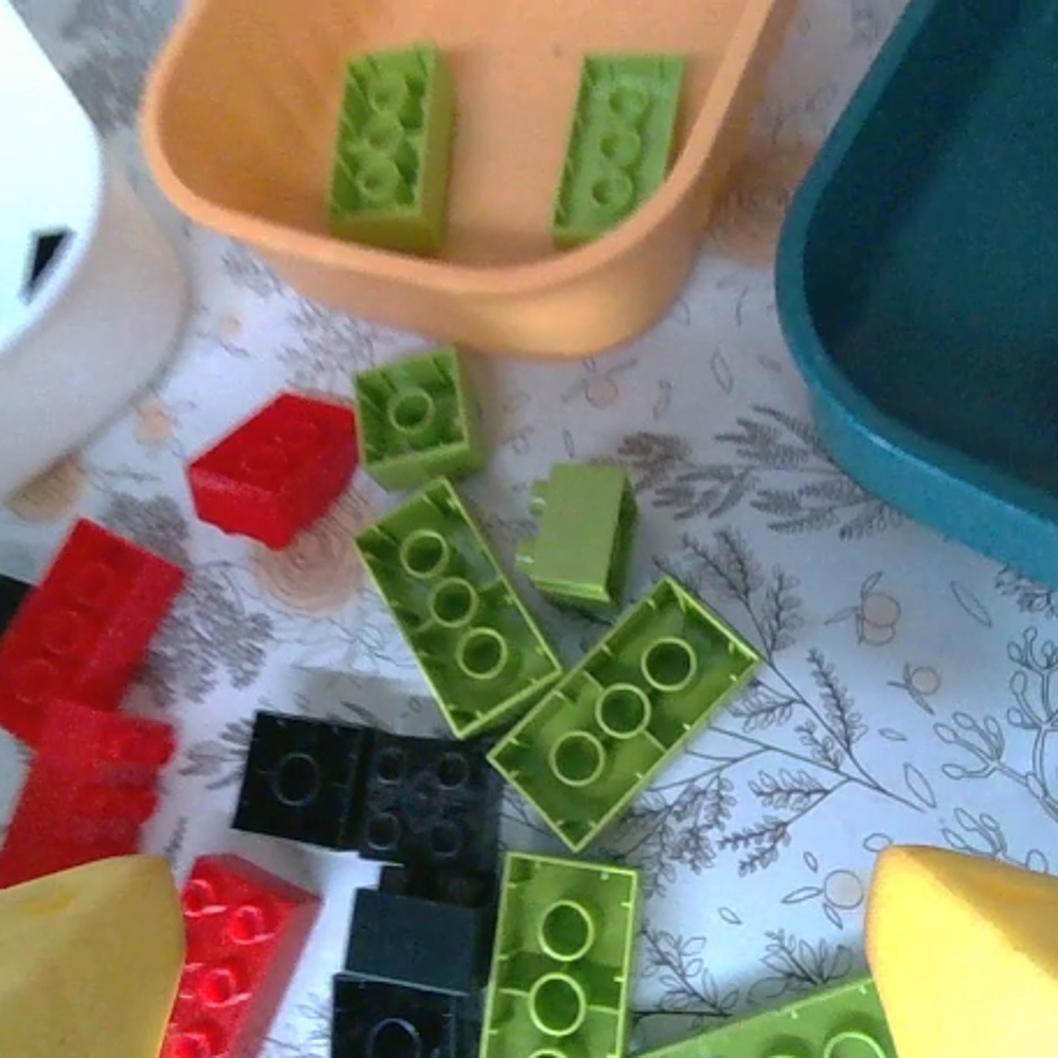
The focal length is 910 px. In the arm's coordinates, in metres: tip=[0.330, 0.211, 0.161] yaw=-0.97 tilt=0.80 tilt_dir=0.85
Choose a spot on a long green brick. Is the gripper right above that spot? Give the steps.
Long green brick: at (485, 654)
Where the gripper would land: (665, 879)
Gap right in the image ~ -0.041 m
Gap up in the image ~ 0.056 m
Image right, in the arm's axes = (cos(yaw), sin(yaw)) = (cos(-0.97), sin(-0.97)) = (0.565, -0.825)
Image up, in the arm's axes = (-sin(yaw), cos(yaw)) = (0.825, 0.565)
Move = gap right * image right + gap up * image up = -0.041 * (0.565, -0.825) + 0.056 * (0.825, 0.565) = (0.023, 0.065) m
Goal = tip + move = (0.330, 0.211) + (0.023, 0.065) = (0.353, 0.276) m
Length of the move = sqrt(0.023**2 + 0.065**2) = 0.069 m
Lined up (within 0.02 m)? 0.069 >= 0.02, so no
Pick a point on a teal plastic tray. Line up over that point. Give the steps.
Teal plastic tray: at (957, 244)
Where the gripper would land: (665, 879)
Gap right in the image ~ 0.093 m
Gap up in the image ~ 0.166 m
Image right, in the arm's axes = (cos(yaw), sin(yaw)) = (cos(-0.97), sin(-0.97)) = (0.565, -0.825)
Image up, in the arm's axes = (-sin(yaw), cos(yaw)) = (0.825, 0.565)
Move = gap right * image right + gap up * image up = 0.093 * (0.565, -0.825) + 0.166 * (0.825, 0.565) = (0.189, 0.017) m
Goal = tip + move = (0.330, 0.211) + (0.189, 0.017) = (0.519, 0.228) m
Length of the move = sqrt(0.189**2 + 0.017**2) = 0.190 m
Lined up before the move (within 0.02 m)? 0.190 >= 0.02, so no
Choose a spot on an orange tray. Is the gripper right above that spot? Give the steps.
Orange tray: at (246, 79)
Where the gripper would land: (665, 879)
Gap right in the image ~ -0.107 m
Gap up in the image ~ 0.235 m
Image right, in the arm's axes = (cos(yaw), sin(yaw)) = (cos(-0.97), sin(-0.97)) = (0.565, -0.825)
Image up, in the arm's axes = (-sin(yaw), cos(yaw)) = (0.825, 0.565)
Move = gap right * image right + gap up * image up = -0.107 * (0.565, -0.825) + 0.235 * (0.825, 0.565) = (0.133, 0.221) m
Goal = tip + move = (0.330, 0.211) + (0.133, 0.221) = (0.463, 0.432) m
Length of the move = sqrt(0.133**2 + 0.221**2) = 0.258 m
Lined up (within 0.02 m)? 0.258 >= 0.02, so no
